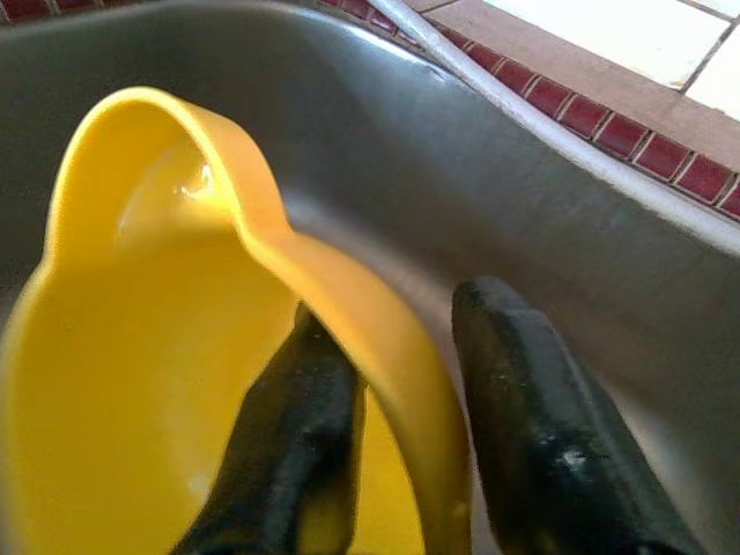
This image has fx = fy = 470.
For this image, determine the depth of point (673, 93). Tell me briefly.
It's roughly 25.5 centimeters from the lens.
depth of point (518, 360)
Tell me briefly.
Its depth is about 6.3 centimeters.
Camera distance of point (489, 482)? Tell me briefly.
Point (489, 482) sits about 6.0 centimeters away.
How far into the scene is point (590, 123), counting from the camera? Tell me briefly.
The camera is 22.0 centimeters from point (590, 123).
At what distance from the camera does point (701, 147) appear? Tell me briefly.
22.1 centimeters.
